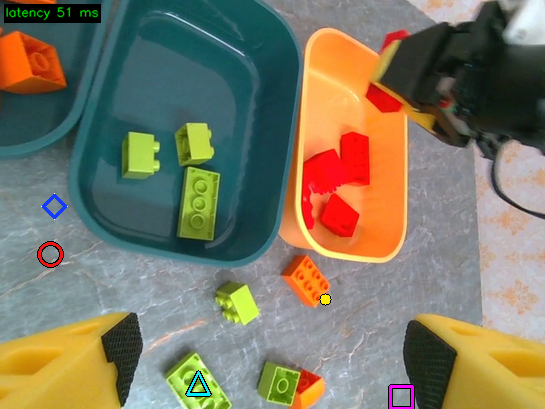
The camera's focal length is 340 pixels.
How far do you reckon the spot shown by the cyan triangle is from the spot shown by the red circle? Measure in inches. 6.4 inches
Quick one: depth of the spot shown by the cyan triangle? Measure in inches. 11.5 inches
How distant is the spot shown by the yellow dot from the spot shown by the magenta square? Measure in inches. 7.7 inches
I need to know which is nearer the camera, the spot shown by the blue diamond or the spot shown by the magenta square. The spot shown by the blue diamond
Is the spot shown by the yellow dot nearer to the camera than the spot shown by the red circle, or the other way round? The spot shown by the red circle
